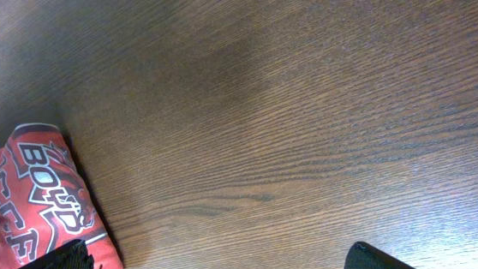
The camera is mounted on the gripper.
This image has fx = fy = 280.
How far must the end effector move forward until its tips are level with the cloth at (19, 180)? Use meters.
0.167
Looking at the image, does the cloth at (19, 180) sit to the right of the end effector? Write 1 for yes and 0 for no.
0
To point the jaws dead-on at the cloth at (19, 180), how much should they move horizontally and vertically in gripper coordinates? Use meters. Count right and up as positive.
[-0.200, -0.068]
